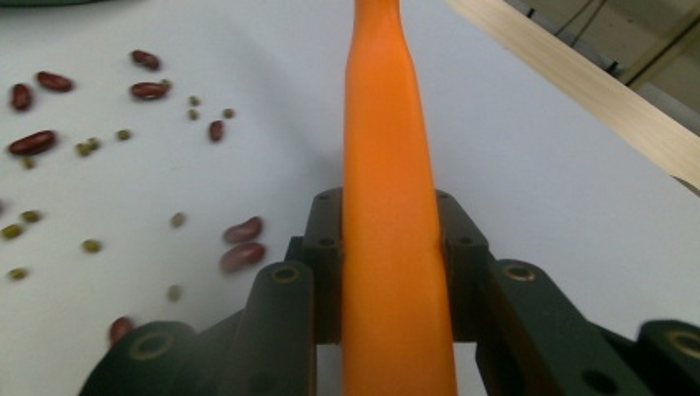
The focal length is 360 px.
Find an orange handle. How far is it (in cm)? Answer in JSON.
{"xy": [397, 330], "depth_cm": 7.1}
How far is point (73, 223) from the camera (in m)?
0.13
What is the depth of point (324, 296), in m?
0.08
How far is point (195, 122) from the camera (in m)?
0.17
